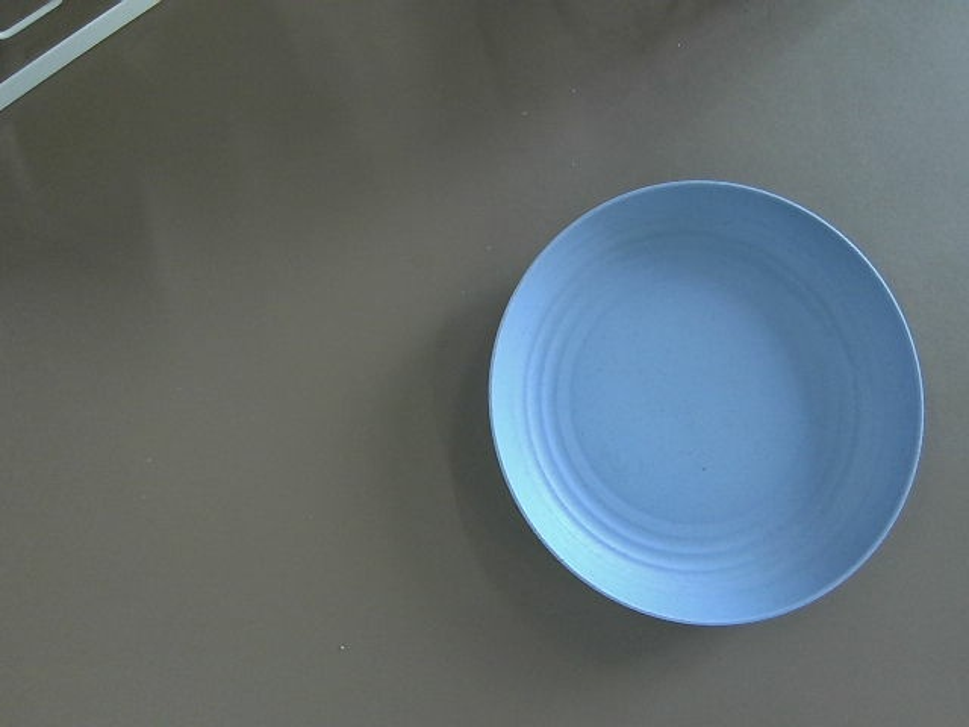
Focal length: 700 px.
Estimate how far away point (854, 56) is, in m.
0.413
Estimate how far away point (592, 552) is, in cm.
35.8
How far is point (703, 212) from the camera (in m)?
0.376
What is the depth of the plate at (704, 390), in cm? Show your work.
True size ≈ 22.5 cm
Edge pixels: (706, 182), (706, 623)
Size in pixels = 623 − 182 = 441 px
Depth = focal length × true size / size in pixels = 700 × 22.5 / 441 = 35.7 cm
